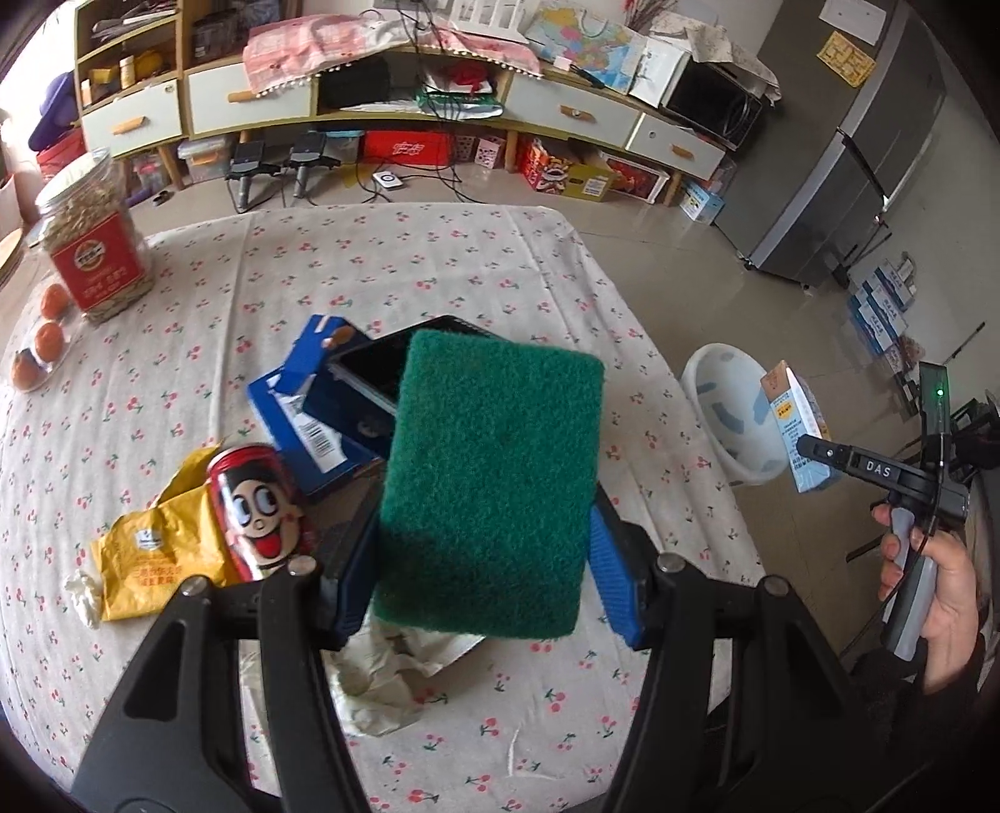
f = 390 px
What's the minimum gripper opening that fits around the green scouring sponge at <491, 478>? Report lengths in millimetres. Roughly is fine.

55 mm.

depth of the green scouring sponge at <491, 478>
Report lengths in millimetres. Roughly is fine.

98 mm.

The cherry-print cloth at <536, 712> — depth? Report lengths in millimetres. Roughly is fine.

171 mm.

